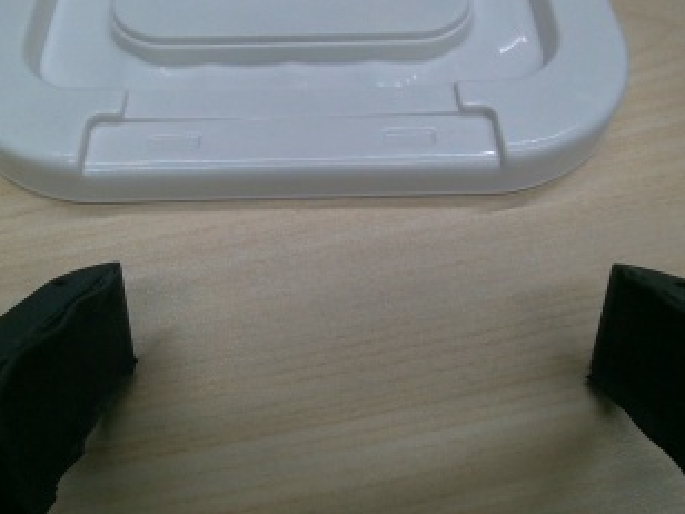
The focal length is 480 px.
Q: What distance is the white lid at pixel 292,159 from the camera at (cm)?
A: 10.8 centimetres
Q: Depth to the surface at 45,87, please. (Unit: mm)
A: 112 millimetres
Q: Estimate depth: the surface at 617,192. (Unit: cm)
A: 12.1 centimetres
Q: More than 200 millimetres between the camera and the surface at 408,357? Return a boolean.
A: False
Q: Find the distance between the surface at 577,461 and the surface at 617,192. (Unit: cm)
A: 6.5 centimetres
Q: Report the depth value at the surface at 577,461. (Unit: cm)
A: 9.3 centimetres
